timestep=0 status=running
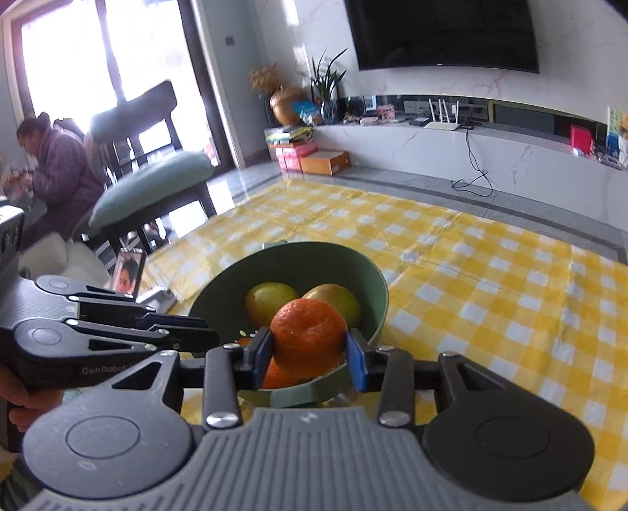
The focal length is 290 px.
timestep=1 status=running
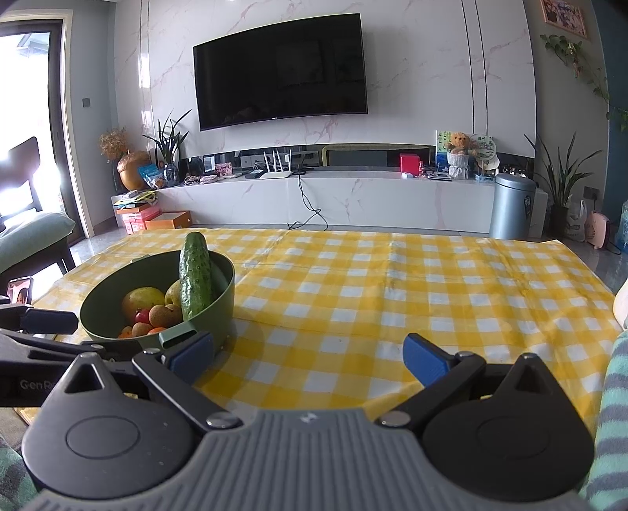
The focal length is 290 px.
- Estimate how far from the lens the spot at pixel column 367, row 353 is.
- The camera is 30.8 centimeters from the spot at pixel column 367, row 353.
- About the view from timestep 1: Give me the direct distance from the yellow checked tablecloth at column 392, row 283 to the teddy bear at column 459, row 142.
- My estimate is 161.5 centimeters.
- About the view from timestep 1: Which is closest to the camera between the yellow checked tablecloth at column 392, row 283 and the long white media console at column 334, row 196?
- The yellow checked tablecloth is closest.
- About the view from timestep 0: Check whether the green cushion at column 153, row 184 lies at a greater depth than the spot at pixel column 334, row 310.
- yes
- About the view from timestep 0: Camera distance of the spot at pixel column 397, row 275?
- Its depth is about 39.4 centimeters.
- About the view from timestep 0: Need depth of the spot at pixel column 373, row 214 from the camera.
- Looks like 54.4 centimeters.
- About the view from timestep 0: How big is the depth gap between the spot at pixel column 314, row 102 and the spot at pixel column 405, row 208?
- Something like 167.1 centimeters.
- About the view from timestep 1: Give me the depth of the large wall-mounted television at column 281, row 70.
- The large wall-mounted television at column 281, row 70 sits about 163.3 centimeters away.
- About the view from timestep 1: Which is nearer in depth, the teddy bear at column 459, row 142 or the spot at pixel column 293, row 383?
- the spot at pixel column 293, row 383
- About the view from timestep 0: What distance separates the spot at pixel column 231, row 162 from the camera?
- It's roughly 278.3 centimeters from the lens.
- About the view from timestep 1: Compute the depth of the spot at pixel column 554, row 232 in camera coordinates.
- I'd say 145.9 centimeters.
